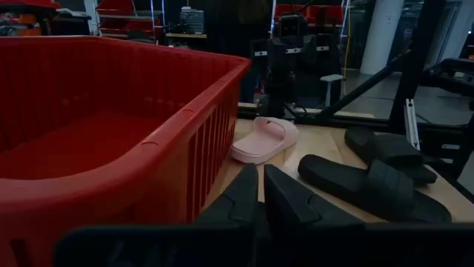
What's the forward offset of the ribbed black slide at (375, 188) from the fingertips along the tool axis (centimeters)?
approximately 22.7 cm

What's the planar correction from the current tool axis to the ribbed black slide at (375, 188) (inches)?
right: 8.0 in; down: 5.9 in

